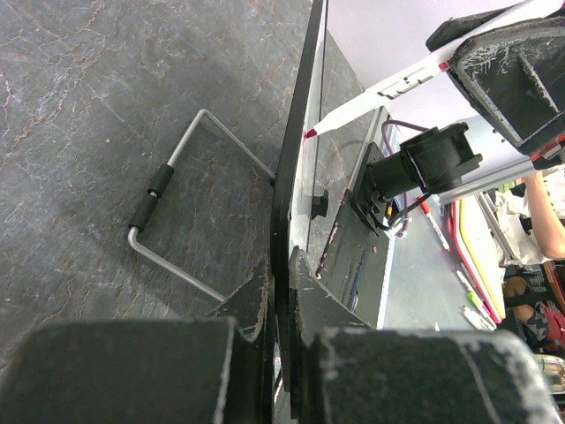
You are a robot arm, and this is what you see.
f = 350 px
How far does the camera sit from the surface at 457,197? ~34.4 inches
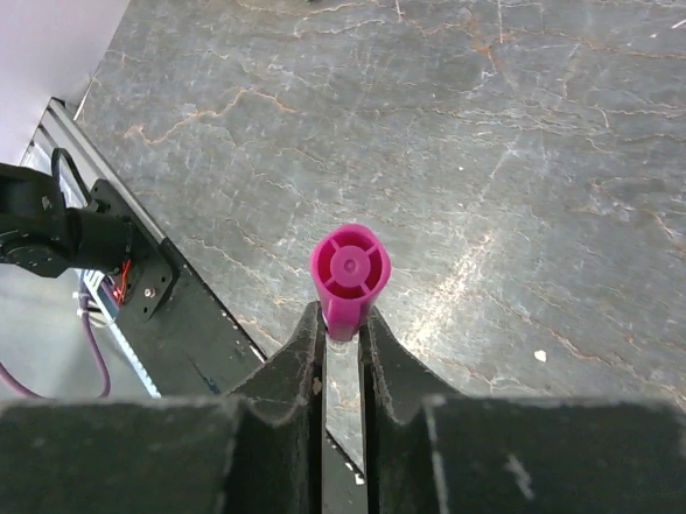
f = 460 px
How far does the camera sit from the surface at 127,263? ~19.3 inches
